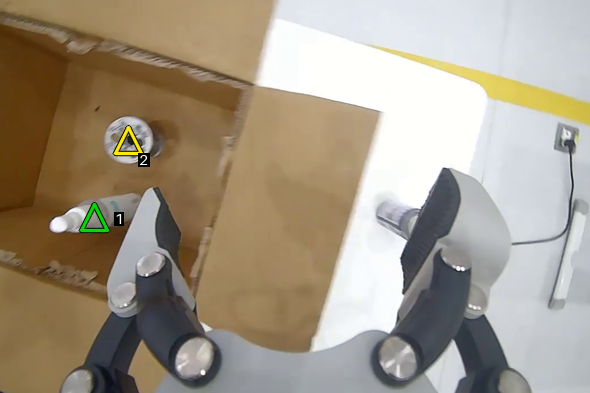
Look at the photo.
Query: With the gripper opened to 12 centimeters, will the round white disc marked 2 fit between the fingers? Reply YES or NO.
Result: YES
